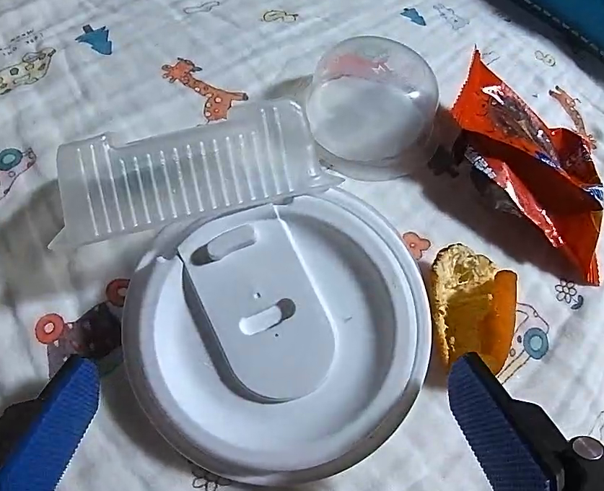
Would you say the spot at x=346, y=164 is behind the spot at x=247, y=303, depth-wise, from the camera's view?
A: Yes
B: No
A
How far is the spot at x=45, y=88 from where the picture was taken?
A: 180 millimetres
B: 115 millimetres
A
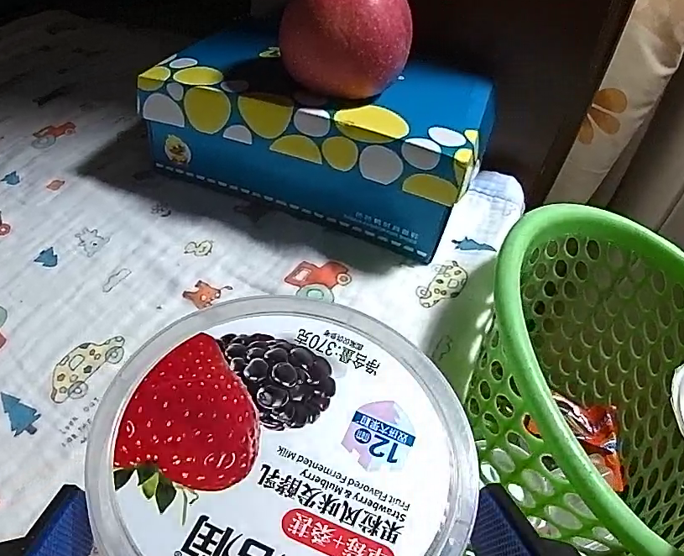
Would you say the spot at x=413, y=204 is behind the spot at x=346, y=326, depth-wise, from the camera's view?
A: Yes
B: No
A
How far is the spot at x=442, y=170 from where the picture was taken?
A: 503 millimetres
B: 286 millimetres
B
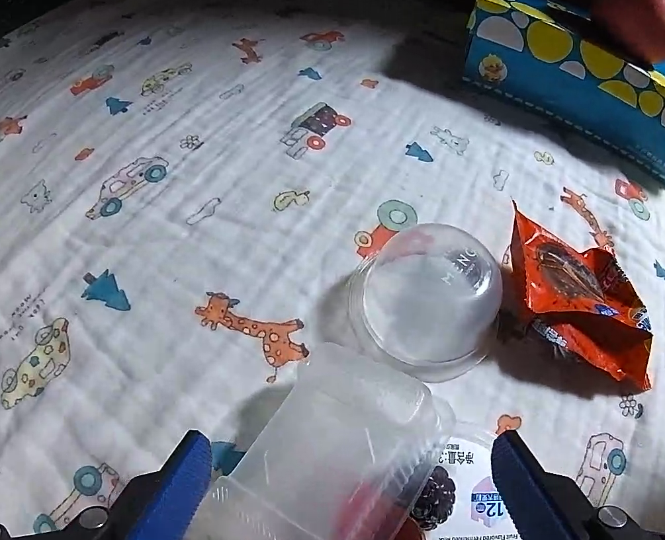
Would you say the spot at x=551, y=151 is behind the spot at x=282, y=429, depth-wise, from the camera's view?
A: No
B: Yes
B
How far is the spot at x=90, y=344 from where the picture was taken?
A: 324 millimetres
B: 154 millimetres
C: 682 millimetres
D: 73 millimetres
B
